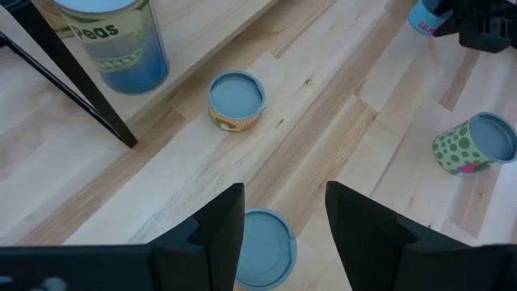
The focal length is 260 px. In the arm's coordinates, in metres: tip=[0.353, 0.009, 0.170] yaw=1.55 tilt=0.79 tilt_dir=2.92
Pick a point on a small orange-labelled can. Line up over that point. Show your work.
Small orange-labelled can: at (236, 99)
Where the gripper would land: (238, 236)
Gap right in the picture ~ -0.011 m
Gap up in the picture ~ 0.145 m
Picture right, in the arm's axes = (cos(yaw), sin(yaw)) = (cos(1.55), sin(1.55)) = (0.021, 1.000)
Picture up, in the arm's axes = (-sin(yaw), cos(yaw)) = (-1.000, 0.021)
Move = gap right * picture right + gap up * picture up = -0.011 * (0.021, 1.000) + 0.145 * (-1.000, 0.021) = (-0.145, -0.008) m
Goal = tip + move = (0.353, 0.009) + (-0.145, -0.008) = (0.208, 0.001) m
Length of the move = sqrt((-0.145)**2 + (-0.008)**2) = 0.145 m
Lined up already (within 0.02 m)? 0.145 >= 0.02, so no
